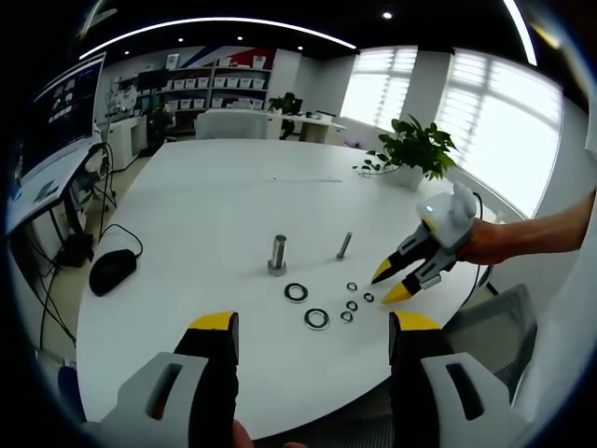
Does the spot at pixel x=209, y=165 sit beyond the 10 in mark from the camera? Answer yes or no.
yes
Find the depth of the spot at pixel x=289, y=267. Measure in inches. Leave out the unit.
13.2
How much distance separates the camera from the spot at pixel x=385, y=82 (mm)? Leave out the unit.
2612
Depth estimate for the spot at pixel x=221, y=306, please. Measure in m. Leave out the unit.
0.243
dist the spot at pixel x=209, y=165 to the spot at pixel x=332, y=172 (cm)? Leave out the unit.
49.5
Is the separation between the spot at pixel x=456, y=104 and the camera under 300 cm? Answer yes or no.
yes
